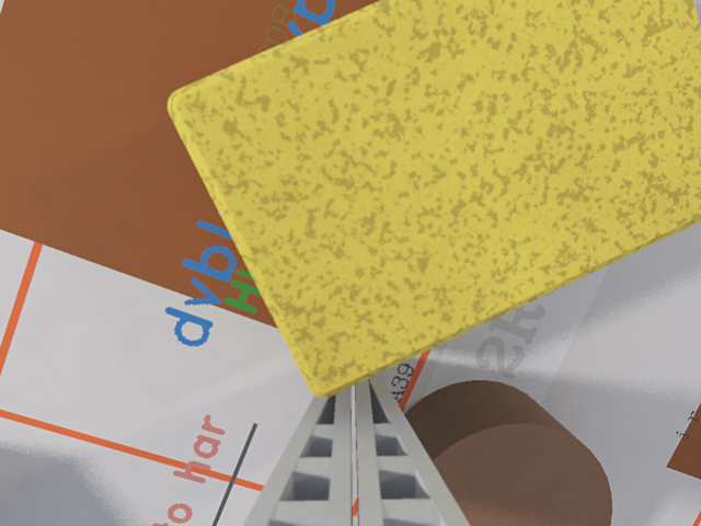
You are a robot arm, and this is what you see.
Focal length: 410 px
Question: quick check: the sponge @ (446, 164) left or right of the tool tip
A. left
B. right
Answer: B

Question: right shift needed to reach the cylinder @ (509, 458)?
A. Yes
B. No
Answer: A

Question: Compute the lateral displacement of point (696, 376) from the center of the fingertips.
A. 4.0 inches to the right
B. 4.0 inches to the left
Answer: A

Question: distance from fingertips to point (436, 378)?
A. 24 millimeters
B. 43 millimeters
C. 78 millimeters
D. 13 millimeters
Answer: A

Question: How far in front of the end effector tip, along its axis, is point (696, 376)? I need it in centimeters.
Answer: 1.6 centimeters

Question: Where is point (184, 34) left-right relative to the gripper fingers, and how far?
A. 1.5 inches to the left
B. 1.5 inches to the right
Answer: A

